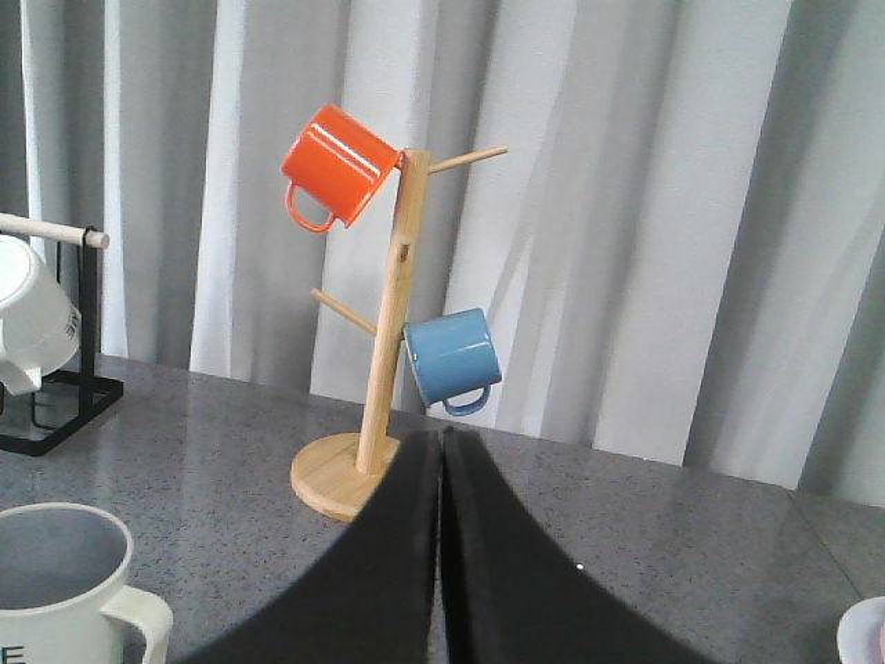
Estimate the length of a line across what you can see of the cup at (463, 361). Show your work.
Physical span ≈ 6.6 cm
Endpoints: (416, 375), (494, 353)
Span in pixels = √((494 - 416)² + (375 - 353)²) = 81 px
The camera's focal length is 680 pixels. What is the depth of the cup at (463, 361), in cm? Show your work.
Depth = focal length · physical span / span in pixels = 680 · 6.6 / 81 = 55.4 cm
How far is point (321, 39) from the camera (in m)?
0.678
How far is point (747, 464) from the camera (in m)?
0.723
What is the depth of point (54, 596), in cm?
35.9
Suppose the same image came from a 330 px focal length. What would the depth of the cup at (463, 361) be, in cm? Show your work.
Depth = focal length · physical span / span in pixels = 330 · 6.6 / 81 = 26.9 cm
